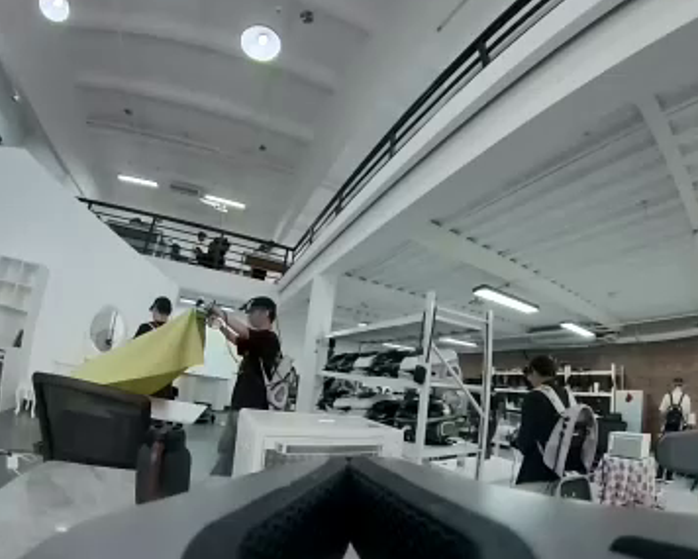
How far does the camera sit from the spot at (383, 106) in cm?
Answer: 403 cm
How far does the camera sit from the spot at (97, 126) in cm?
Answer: 538 cm
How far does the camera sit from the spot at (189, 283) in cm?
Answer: 490 cm
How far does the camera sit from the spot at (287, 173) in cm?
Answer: 706 cm
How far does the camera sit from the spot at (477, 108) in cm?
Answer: 153 cm
